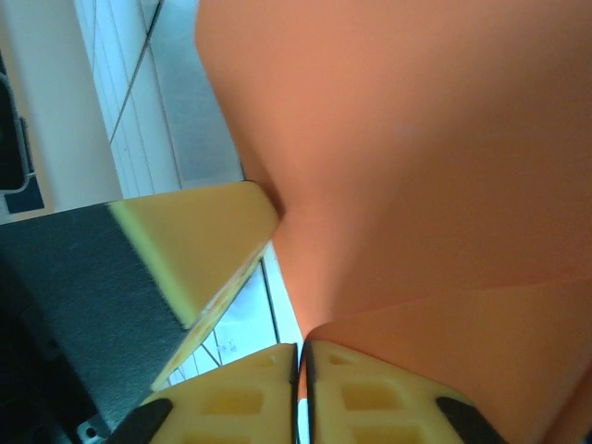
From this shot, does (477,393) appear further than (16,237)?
No

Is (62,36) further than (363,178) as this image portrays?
Yes

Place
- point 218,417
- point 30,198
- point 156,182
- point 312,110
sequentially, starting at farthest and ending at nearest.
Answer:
point 30,198 > point 156,182 > point 312,110 > point 218,417

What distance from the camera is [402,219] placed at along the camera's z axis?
0.068m

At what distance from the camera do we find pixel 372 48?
0.210 ft

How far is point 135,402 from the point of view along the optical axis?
8.8 cm

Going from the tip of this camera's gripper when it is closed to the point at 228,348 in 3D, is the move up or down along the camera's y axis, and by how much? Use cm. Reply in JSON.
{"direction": "down", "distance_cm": 3.4}

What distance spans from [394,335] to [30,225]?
90 millimetres

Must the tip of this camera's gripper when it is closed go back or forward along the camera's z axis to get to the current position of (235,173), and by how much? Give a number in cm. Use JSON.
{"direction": "forward", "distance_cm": 4.1}

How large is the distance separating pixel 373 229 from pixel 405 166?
0.054 feet

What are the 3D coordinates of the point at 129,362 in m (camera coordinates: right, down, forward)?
(-0.040, 0.033, 0.087)

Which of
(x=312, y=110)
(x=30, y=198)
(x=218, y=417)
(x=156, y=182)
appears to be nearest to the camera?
(x=218, y=417)

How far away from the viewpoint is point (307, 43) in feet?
0.260

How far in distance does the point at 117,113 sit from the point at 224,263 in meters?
0.360

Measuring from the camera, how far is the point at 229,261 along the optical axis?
92mm

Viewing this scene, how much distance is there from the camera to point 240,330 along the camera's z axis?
0.177 metres

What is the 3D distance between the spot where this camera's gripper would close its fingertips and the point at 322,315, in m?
0.014

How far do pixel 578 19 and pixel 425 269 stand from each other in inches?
1.62

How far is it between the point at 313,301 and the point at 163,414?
0.052 meters

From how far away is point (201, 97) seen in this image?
14.6cm

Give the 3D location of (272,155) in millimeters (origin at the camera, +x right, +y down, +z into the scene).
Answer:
(-7, -20, 105)

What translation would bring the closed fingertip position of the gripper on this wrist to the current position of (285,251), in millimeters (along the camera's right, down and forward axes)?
(-5, -27, 19)

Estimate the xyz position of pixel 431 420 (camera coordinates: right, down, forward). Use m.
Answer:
(0.021, 0.031, 0.057)

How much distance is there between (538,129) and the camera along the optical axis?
0.044m

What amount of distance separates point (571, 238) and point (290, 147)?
0.216ft

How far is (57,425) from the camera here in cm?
9.6

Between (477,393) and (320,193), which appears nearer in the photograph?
(477,393)
